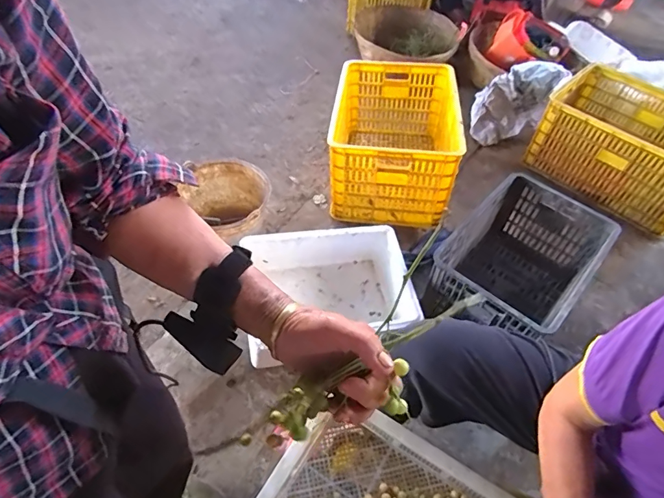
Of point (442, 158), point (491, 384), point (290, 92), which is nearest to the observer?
point (491, 384)

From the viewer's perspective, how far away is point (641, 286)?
1.498 meters

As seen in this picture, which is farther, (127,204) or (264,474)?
(264,474)

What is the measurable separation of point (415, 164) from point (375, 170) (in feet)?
0.428

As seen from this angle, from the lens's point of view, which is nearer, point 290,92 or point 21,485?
point 21,485

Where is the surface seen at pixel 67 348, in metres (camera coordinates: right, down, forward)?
(-0.209, 0.079, 0.340)

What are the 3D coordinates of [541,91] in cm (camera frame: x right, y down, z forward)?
(88.6, -66.7, 181.6)

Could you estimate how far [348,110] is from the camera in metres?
1.865

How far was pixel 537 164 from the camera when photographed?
1.813 metres

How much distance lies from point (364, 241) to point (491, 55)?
1.248m

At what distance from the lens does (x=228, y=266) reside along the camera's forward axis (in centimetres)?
37.4

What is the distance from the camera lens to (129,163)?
0.349 meters

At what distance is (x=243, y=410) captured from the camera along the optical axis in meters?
1.149

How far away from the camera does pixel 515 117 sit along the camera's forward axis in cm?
187.9

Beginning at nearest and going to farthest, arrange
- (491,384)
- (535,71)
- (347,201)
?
(491,384) → (347,201) → (535,71)

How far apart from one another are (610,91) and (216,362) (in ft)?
6.596

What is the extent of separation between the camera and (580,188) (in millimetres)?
1699

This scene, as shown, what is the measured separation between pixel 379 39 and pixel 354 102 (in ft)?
2.457

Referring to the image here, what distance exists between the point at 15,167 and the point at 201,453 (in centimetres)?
102.7

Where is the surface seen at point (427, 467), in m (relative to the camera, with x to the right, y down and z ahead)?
(0.172, 0.393, 0.773)

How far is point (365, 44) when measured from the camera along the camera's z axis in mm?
2096

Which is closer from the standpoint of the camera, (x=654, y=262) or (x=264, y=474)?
(x=264, y=474)

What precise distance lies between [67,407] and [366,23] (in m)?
2.508
